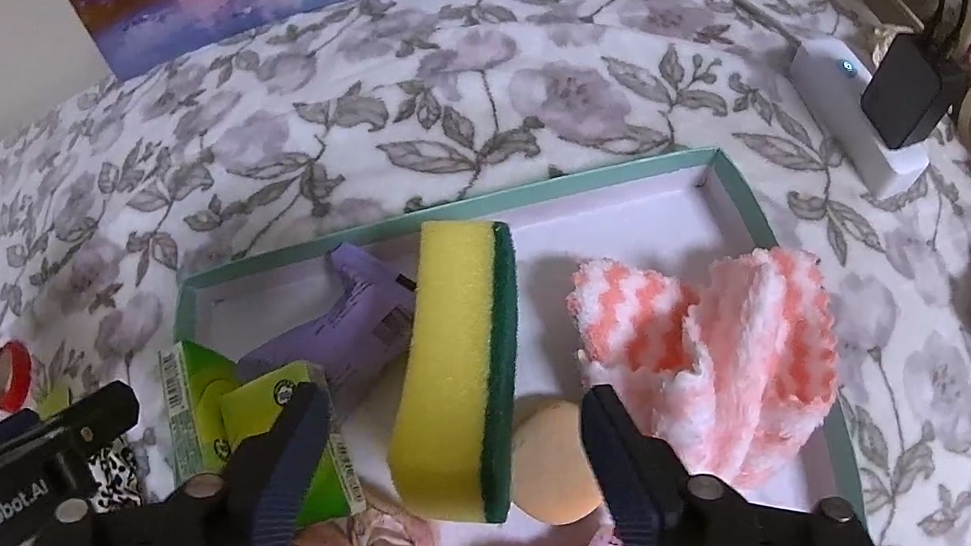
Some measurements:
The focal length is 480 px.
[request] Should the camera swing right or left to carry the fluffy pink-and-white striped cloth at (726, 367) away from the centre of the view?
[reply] left
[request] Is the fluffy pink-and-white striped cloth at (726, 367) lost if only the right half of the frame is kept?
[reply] no
